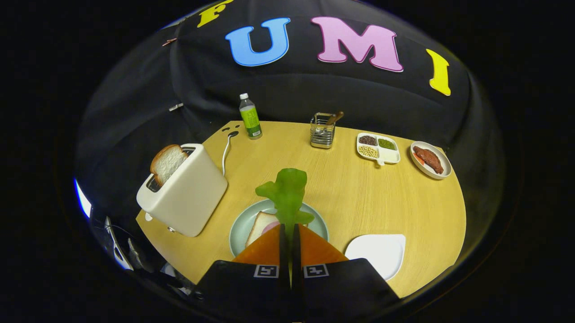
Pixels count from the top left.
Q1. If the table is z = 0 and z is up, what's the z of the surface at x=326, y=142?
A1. 1.3 in

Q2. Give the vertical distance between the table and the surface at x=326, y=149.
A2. 0.0 in

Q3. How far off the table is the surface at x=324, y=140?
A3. 1.6 in

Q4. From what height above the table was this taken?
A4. 12.3 in

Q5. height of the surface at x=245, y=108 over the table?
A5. 6.5 in

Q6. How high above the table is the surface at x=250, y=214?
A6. 0.9 in

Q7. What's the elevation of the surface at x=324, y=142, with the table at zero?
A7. 1.2 in

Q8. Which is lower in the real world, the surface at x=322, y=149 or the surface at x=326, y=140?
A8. The surface at x=322, y=149

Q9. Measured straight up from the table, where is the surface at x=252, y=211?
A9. 0.9 in

